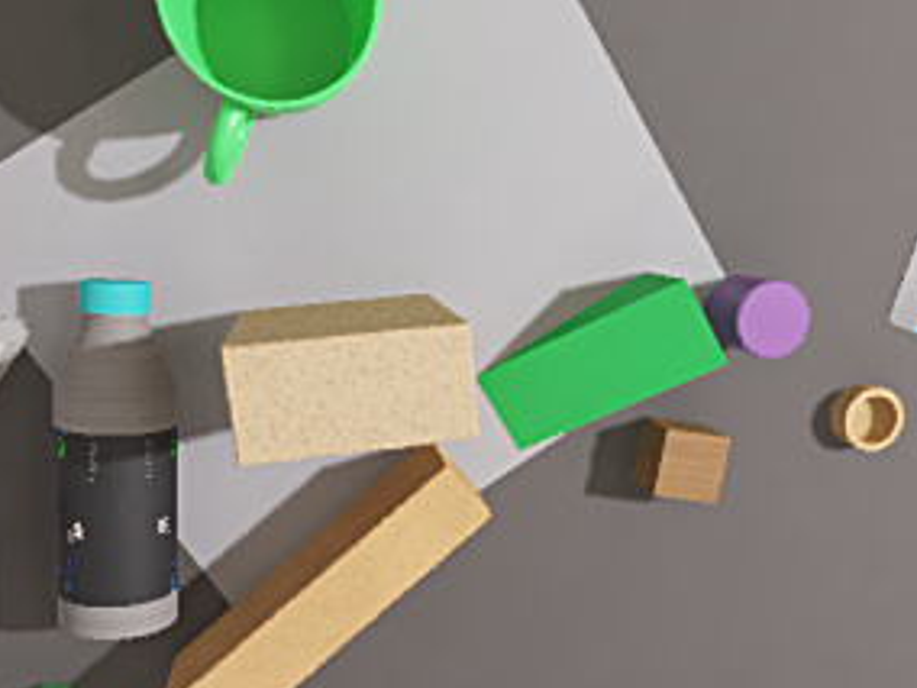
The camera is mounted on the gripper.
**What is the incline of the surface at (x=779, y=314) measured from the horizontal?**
around 0°

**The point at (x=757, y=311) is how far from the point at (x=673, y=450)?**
around 8.1 cm

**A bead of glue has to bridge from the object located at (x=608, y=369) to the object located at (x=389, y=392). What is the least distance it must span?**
around 2.0 cm

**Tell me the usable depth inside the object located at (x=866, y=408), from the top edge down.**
around 1.3 cm

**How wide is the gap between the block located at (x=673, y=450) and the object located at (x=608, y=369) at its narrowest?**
around 2.1 cm

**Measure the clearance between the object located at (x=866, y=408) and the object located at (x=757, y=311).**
around 6.1 cm

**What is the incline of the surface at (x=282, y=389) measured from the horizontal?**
around 0°

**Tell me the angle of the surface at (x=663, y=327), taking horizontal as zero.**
around 28°

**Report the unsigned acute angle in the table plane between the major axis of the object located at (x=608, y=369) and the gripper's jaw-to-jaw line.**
around 30°

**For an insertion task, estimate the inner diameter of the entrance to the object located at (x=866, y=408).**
around 2.8 cm

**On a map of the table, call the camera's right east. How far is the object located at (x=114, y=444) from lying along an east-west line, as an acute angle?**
around 87°

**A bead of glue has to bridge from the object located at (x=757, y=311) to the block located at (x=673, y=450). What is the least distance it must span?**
around 4.4 cm

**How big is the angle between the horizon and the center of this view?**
around 79°

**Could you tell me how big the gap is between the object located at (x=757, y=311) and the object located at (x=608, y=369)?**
around 1.4 cm

